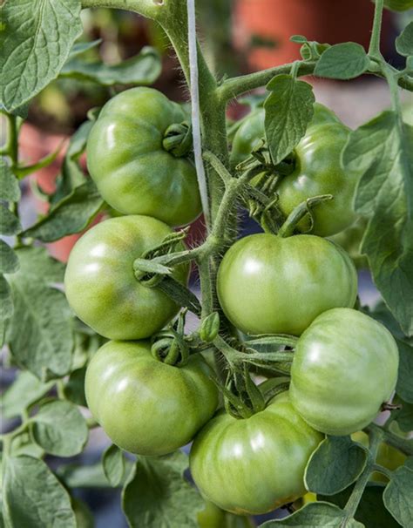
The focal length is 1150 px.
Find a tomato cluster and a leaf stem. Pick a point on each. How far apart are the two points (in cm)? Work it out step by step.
Tomato cluster: pixel (247, 304), depth ~ 58.3 cm
Leaf stem: pixel (259, 79), depth ~ 62.2 cm
Gap in the image plane ~ 12.0 cm
Depth gap = 62.2 - 58.3 = 3.9 cm
Distance = sqrt(gap in the image plane**2 + depth gap**2) = sqrt(12.0**2 + 3.9**2) = 12.6 cm
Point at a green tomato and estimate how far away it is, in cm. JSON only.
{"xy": [141, 159], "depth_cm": 64.7}
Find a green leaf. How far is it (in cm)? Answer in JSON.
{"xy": [39, 315], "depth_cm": 73.6}
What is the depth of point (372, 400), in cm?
55.6
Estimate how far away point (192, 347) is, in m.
0.614
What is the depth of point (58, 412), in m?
0.751
